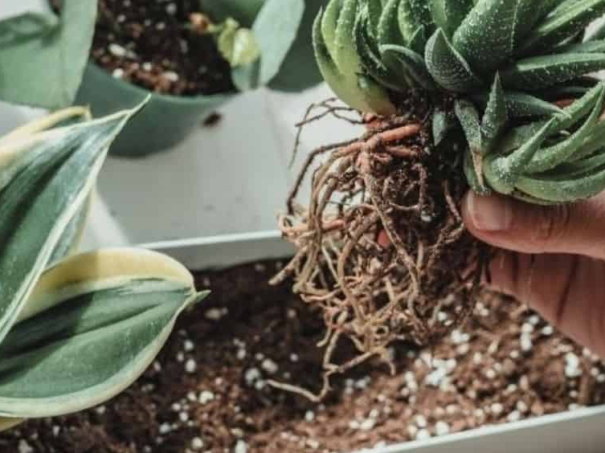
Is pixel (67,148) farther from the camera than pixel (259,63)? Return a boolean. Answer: false
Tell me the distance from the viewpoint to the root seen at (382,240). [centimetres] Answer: 64.0
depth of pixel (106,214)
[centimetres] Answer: 76.0
